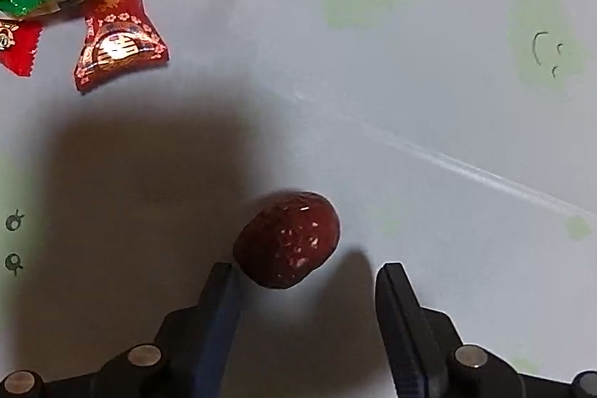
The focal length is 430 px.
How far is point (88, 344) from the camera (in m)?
0.117
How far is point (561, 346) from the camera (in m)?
0.131
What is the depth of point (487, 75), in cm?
17.4
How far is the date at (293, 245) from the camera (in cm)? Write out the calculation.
Actual span ≈ 2.4 cm
Endpoints: (263, 208), (313, 269)
Span in the image = √((313 − 263)² + (269 − 208)²) = 79 px
Depth = focal length × actual span / span in the image = 430 × 2.4 / 79 = 13.1 cm
